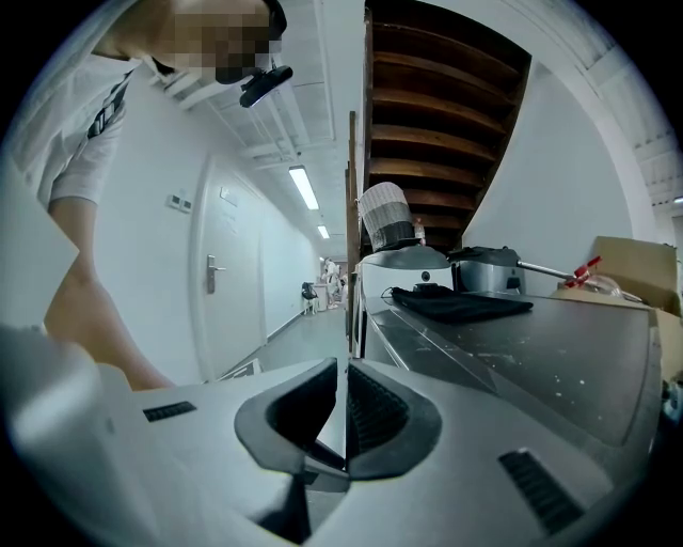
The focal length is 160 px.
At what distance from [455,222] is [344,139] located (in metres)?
1.55

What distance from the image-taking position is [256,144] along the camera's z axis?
1329mm

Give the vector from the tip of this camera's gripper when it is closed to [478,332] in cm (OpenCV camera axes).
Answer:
(18.6, 1.8, 5.7)

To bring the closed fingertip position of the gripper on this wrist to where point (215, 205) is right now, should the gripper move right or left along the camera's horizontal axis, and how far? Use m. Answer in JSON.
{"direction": "left", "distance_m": 1.154}

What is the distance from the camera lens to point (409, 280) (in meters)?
0.77

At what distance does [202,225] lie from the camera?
1062 millimetres

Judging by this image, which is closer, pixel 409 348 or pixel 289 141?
pixel 409 348

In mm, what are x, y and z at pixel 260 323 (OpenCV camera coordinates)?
(-1096, 627, 2047)

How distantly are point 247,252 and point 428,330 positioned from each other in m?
2.04

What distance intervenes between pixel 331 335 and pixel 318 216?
2.82m

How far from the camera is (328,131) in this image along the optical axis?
57.38 inches

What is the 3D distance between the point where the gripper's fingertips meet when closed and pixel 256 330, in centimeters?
223.0

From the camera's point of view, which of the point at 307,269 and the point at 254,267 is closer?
the point at 254,267

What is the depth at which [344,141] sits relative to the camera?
1.41 m

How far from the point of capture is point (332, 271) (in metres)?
4.28

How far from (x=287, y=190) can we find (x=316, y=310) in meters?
2.99

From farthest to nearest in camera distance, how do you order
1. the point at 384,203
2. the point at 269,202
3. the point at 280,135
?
1. the point at 269,202
2. the point at 280,135
3. the point at 384,203

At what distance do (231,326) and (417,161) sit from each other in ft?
7.80

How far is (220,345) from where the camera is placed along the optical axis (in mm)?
1256

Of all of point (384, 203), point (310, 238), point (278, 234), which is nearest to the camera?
point (384, 203)

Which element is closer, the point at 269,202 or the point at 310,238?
the point at 269,202

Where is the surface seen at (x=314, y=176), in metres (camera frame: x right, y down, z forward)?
(-0.421, -1.642, 2.338)

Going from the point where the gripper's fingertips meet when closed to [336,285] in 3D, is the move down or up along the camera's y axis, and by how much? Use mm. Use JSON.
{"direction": "down", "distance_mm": 168}

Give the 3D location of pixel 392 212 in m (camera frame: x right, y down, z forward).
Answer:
(0.335, -0.425, 0.966)

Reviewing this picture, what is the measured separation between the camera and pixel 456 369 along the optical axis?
101 millimetres

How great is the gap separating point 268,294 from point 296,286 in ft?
4.27

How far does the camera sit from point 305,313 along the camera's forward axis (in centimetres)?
411.0
